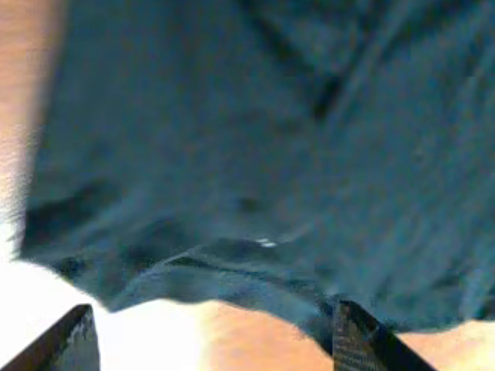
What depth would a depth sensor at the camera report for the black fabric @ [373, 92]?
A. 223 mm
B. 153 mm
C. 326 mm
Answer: A.
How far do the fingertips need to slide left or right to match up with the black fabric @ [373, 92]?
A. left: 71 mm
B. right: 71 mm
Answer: B.
